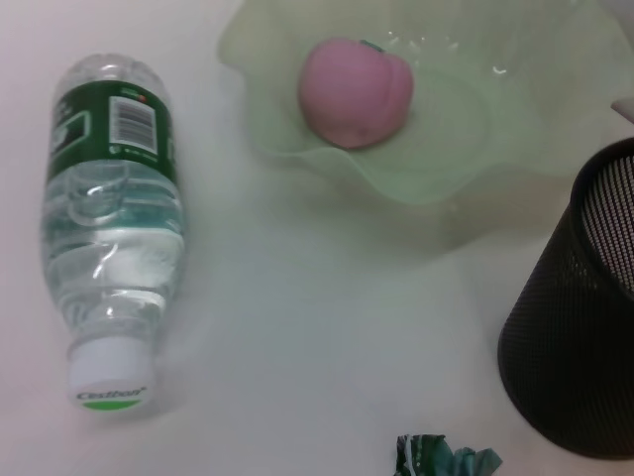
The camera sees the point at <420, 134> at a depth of 349 millimeters.
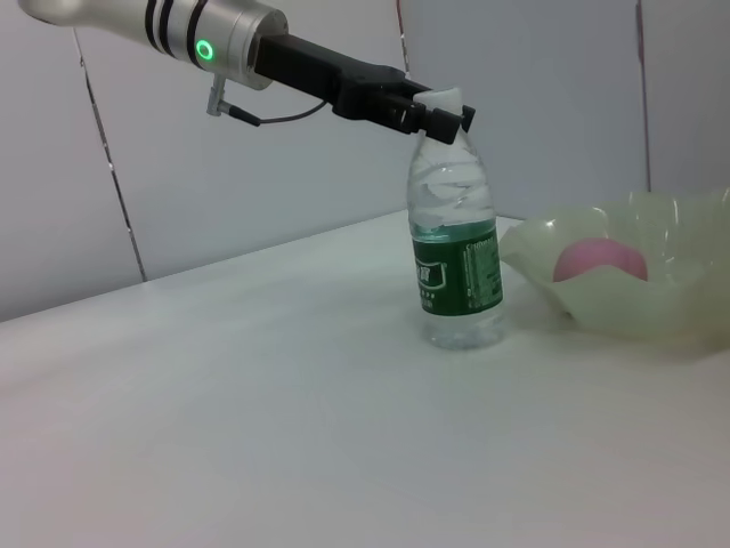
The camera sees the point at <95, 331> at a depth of 680 millimeters.
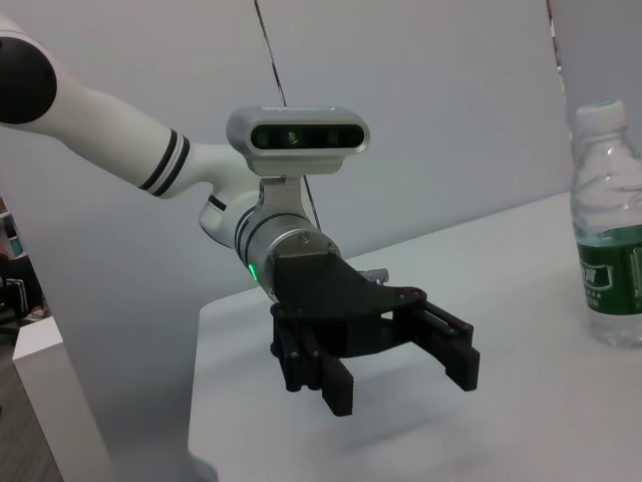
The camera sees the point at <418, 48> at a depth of 858 millimeters.
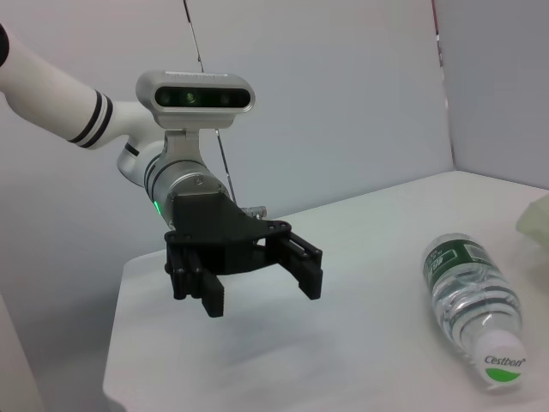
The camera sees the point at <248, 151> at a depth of 868 millimeters.
